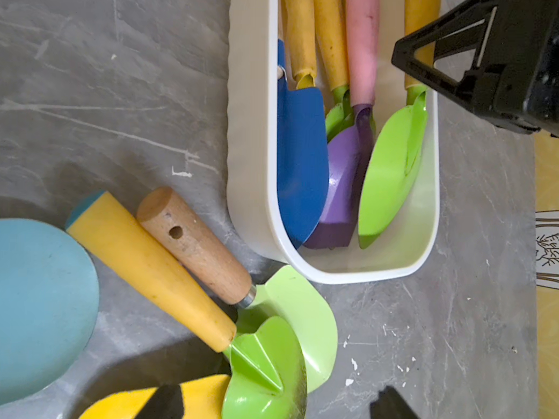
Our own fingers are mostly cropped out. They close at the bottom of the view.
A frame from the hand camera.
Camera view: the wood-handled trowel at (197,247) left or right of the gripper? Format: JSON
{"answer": "left"}
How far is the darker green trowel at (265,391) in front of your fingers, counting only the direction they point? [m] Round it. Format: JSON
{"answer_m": 0.08}
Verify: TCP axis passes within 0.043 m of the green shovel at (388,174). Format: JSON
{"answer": false}
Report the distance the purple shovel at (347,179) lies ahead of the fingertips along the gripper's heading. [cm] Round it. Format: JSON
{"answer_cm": 17}
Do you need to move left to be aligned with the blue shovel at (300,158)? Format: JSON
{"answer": false}
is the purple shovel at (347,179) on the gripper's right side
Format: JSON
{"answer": true}
